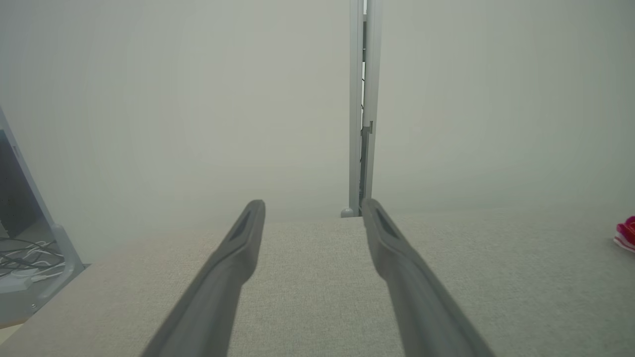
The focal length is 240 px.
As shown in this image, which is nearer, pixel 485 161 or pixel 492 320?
pixel 492 320

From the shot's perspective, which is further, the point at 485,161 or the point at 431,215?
the point at 485,161

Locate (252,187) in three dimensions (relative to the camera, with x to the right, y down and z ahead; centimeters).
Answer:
(-19.8, -0.4, 73.0)

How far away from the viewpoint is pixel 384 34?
0.60 m

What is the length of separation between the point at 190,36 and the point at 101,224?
648mm

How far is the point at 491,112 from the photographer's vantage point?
0.67m

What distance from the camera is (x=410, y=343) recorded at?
6.4 centimetres

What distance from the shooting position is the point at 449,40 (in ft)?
1.99

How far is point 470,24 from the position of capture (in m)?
0.59

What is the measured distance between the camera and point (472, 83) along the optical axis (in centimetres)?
64.4

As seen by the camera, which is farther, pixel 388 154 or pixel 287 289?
pixel 388 154

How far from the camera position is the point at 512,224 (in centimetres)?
42.1

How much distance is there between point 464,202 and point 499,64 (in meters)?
0.40

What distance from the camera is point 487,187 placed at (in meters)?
0.76

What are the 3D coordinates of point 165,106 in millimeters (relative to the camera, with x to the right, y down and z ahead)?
(-407, -220, 638)

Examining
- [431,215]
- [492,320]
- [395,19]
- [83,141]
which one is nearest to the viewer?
[492,320]

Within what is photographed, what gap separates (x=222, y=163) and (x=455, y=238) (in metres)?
0.61

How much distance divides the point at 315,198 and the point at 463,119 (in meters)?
0.48

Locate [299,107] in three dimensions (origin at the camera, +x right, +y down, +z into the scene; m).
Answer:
(-0.049, -0.219, 0.651)

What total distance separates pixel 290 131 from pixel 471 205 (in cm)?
61.6

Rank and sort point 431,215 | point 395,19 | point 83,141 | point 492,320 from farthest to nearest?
point 83,141, point 395,19, point 431,215, point 492,320

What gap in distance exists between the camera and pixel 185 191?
0.73 meters

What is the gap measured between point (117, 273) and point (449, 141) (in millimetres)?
814
